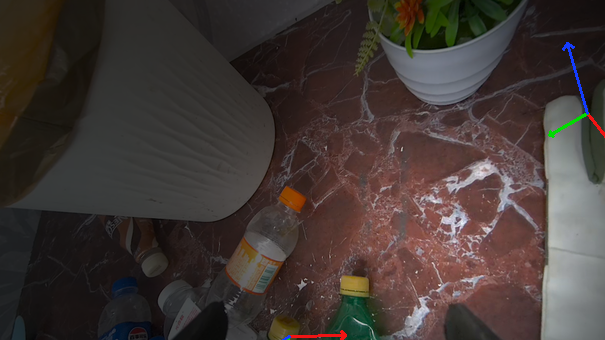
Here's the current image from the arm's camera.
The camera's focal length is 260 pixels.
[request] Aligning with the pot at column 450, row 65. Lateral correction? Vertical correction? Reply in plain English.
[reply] Needs 3.9 inches to the right and 2.5 inches up to point at the pot at column 450, row 65.
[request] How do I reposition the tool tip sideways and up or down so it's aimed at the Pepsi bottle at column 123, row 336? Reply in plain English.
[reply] Just 10.9 inches to the left and 10.0 inches down.
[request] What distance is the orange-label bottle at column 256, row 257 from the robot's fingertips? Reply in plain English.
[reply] Close to 8.2 inches.
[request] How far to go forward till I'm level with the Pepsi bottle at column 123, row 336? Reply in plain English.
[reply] Roughly 6.0 inches ahead of the tips.
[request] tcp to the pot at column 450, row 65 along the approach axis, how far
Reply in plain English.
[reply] Estimated 6.3 inches.
